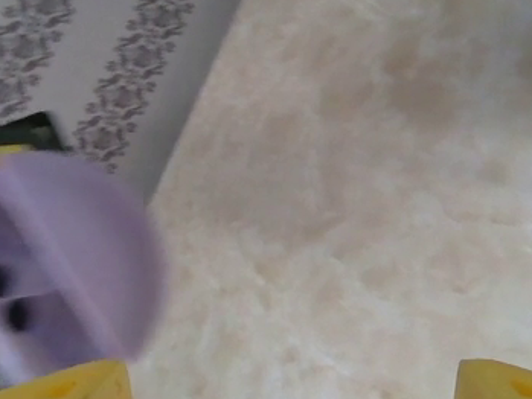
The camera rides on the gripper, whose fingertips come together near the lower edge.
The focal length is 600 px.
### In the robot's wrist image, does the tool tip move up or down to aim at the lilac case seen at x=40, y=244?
up

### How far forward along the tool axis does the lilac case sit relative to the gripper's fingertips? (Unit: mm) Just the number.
23

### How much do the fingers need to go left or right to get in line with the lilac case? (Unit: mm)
left by 46

